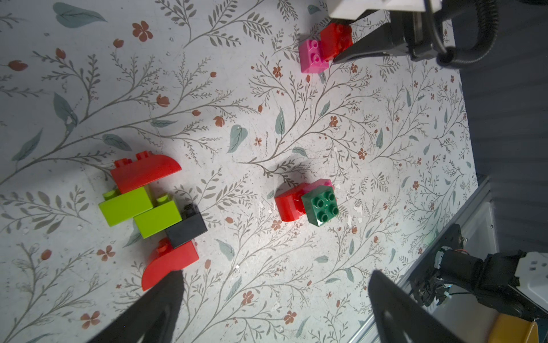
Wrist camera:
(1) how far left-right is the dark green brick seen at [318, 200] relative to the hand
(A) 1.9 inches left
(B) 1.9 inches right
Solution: B
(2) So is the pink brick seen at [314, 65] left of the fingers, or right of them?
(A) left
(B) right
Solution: B
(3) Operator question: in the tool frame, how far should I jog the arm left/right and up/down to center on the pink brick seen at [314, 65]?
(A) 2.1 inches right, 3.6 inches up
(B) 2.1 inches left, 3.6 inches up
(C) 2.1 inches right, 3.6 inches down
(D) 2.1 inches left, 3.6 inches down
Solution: A
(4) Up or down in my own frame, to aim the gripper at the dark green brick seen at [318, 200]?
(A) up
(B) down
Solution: B
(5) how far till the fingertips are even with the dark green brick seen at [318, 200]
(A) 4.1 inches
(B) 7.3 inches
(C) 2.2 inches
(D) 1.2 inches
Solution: A
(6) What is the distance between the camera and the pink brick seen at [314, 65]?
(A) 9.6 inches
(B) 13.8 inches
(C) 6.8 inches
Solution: A
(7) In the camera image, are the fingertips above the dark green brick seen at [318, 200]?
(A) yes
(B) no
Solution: B
